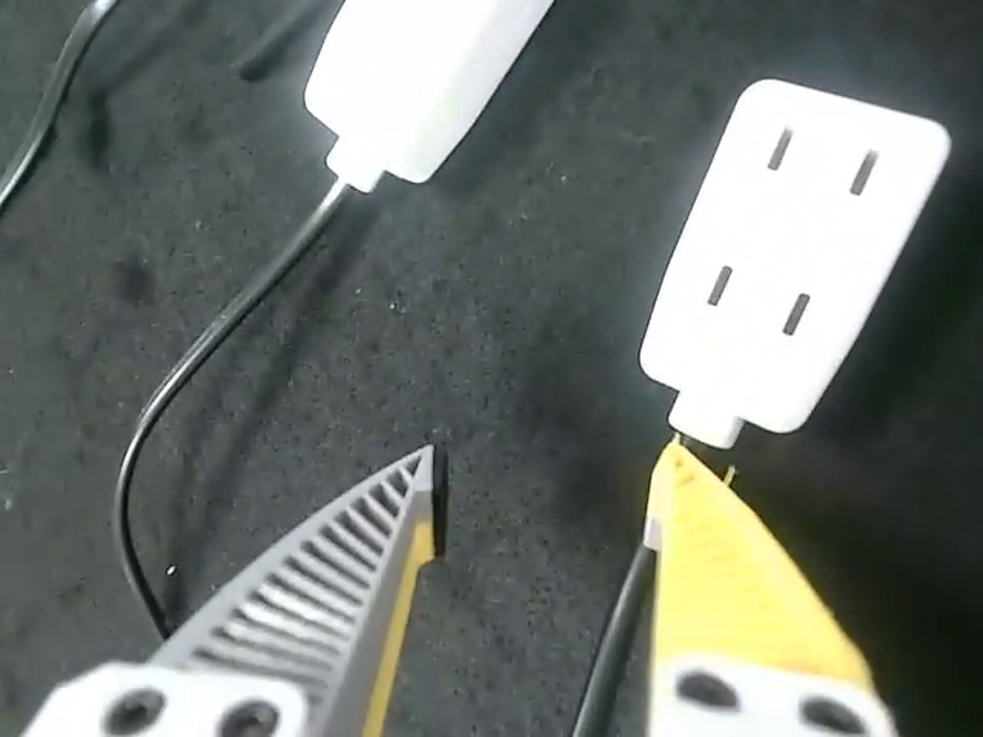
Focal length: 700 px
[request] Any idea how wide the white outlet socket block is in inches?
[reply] 1.2
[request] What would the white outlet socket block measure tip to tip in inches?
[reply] 2.2
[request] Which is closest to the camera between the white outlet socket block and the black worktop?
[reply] white outlet socket block
